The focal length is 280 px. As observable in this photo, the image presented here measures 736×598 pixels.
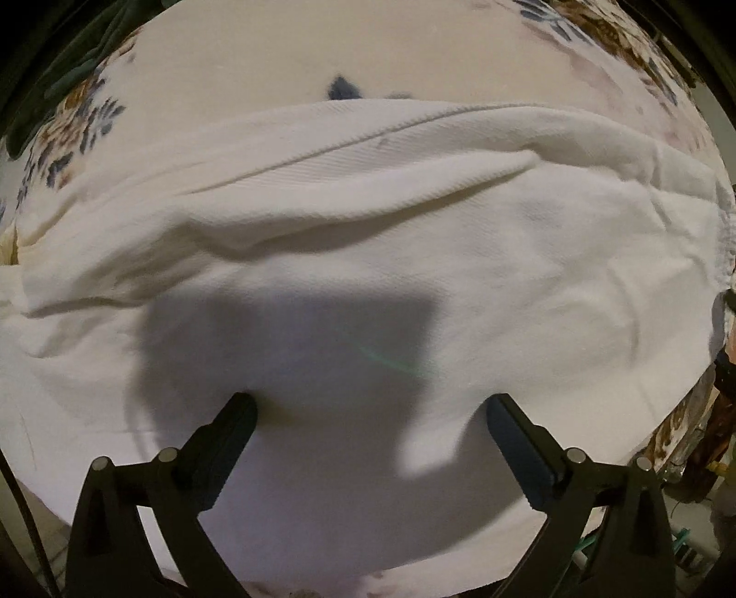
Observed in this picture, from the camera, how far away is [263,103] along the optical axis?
97 mm

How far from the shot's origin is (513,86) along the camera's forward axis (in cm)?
10.6

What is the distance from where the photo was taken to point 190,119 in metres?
0.095

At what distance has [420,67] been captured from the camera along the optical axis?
10.4 cm

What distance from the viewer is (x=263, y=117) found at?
9.2cm

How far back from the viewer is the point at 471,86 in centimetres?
10.7

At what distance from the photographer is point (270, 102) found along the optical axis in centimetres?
9.7

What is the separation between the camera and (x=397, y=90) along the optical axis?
10.3 cm

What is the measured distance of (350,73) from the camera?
0.329 feet
